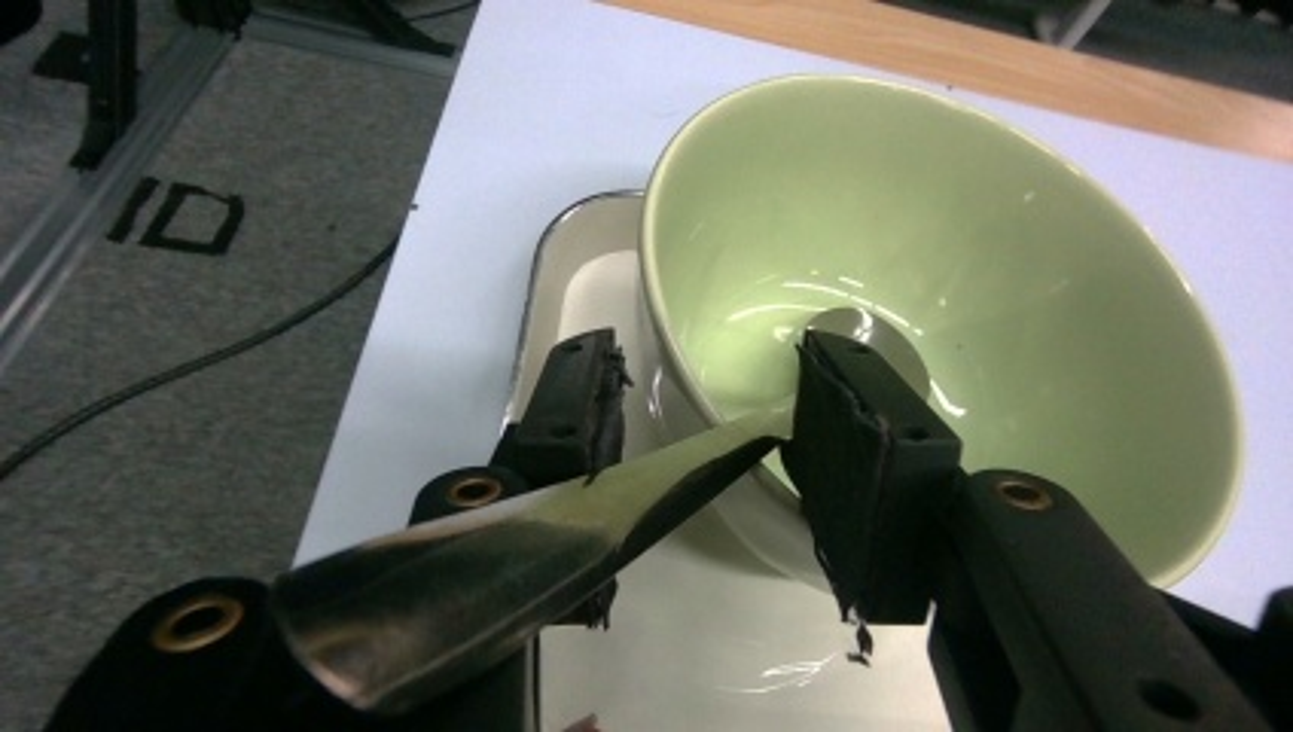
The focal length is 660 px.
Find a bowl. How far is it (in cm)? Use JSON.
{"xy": [992, 306], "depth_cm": 17.5}
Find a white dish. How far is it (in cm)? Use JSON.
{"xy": [587, 260], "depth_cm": 19.3}
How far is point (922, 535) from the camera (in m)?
0.076
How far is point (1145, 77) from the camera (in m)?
0.371
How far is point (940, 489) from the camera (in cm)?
7.5
